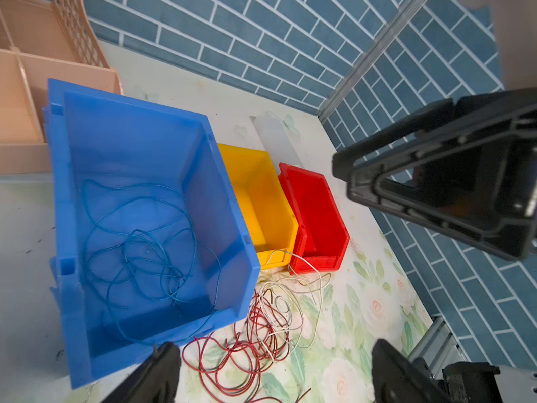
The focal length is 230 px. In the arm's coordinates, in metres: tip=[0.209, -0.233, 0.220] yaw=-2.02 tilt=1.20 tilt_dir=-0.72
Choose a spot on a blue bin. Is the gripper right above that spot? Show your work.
Blue bin: at (63, 182)
Spot straight below the gripper: (160, 376)
Offset right in the image: about -0.122 m
Offset up in the image: about 0.106 m
Image right, in the arm's axes = (cos(yaw), sin(yaw)) = (cos(-2.02), sin(-2.02)) = (-0.434, -0.901)
Image up, in the arm's axes = (-sin(yaw), cos(yaw)) = (0.901, -0.434)
Move = offset right * image right + offset up * image up = -0.122 * (-0.434, -0.901) + 0.106 * (0.901, -0.434) = (0.148, 0.064) m
Target = tip + move = (0.209, -0.233) + (0.148, 0.064) = (0.357, -0.169) m
Length of the move = sqrt(0.148^2 + 0.064^2) = 0.161 m
Lined up (within 0.02 m)? 0.161 >= 0.02, so no
